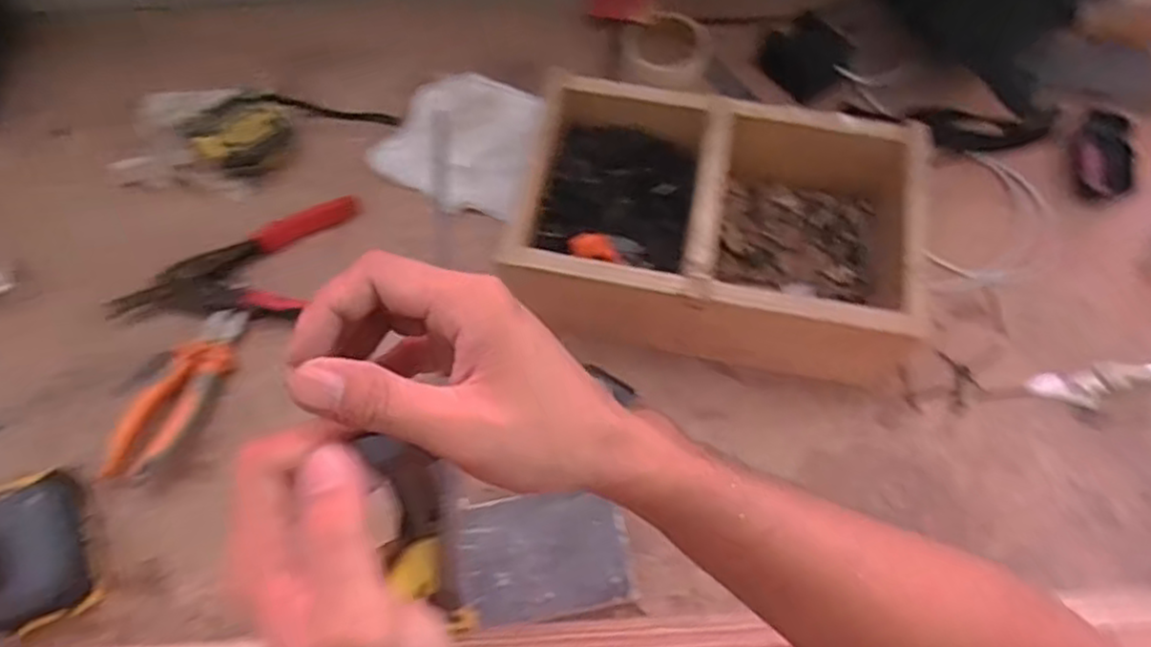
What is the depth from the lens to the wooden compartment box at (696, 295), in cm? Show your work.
Edge pixels: (498, 244), (928, 311)
Real size across the view ≈ 39.2 cm
Size in pixels = √((928 - 498)² + (311 - 244)²) = 435 px
Focal length ≈ 730 px
Distance = focal length · real size / size in pixels = 730 · 39.2 / 435 = 65.8 cm
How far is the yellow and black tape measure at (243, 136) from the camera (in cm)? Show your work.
Edge pixels: (178, 130), (294, 130)
Real size across the view ≈ 11.9 cm
Size in pixels = 294 - 178 = 116 px
Distance = focal length · real size / size in pixels = 730 · 11.9 / 116 = 74.9 cm
